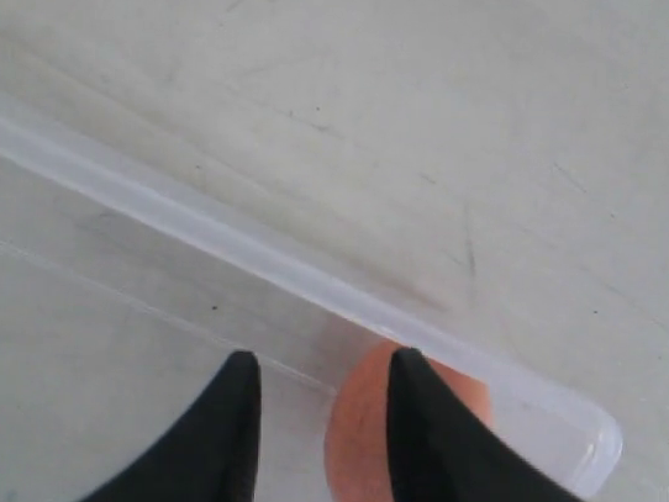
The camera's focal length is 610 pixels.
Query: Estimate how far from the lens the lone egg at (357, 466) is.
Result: The depth is 6.4 inches.
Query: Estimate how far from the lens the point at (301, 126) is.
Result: The depth is 6.9 inches.
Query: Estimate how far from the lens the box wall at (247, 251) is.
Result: The depth is 7.2 inches.
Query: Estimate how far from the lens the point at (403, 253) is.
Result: The depth is 7.5 inches.
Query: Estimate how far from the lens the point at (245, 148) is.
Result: The depth is 6.9 inches.
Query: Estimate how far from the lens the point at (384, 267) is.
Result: The depth is 7.5 inches.
